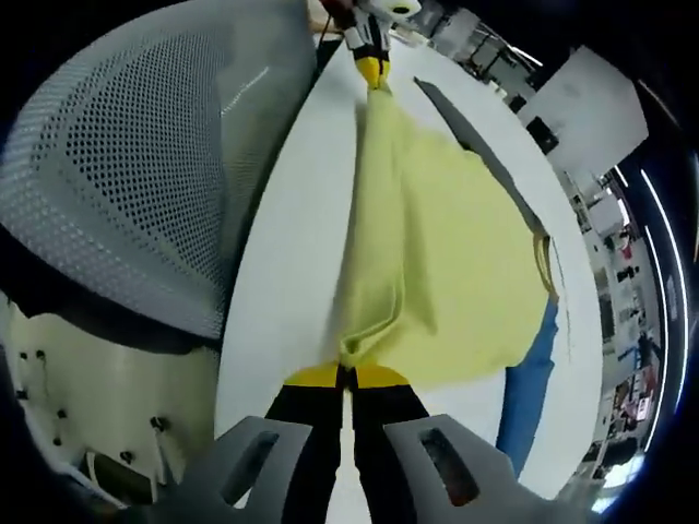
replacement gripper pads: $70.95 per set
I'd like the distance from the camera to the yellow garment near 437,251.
20.7 centimeters
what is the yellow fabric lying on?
the yellow fabric is lying on the white table.
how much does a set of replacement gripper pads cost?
a set of replacement gripper pads costs $70.95.
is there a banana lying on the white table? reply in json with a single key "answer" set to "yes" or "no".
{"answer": "no"}
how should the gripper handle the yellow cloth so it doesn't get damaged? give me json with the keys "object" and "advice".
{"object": "yellow cloth", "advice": "pinch it firmly by the edge and move it slowly, without pulling it too tight"}
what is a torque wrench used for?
a torque wrench is used to tighten bolts or nuts to a specific torque.
